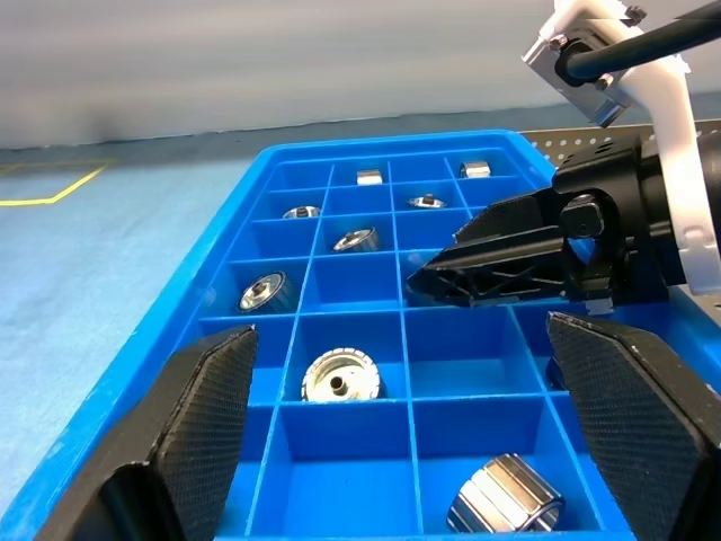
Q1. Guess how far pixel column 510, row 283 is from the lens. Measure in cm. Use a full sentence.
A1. The camera is separated from pixel column 510, row 283 by 17.5 cm.

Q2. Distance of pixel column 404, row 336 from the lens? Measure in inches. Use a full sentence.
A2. The camera is separated from pixel column 404, row 336 by 8.6 in.

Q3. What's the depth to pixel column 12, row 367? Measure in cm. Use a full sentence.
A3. Pixel column 12, row 367 appears at a camera distance of 29.4 cm.

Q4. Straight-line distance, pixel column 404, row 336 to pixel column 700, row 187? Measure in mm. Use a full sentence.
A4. The actual distance between pixel column 404, row 336 and pixel column 700, row 187 is close to 131 mm.

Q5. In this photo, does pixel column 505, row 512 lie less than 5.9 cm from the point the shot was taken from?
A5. No

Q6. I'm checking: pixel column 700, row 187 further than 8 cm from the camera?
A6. Yes

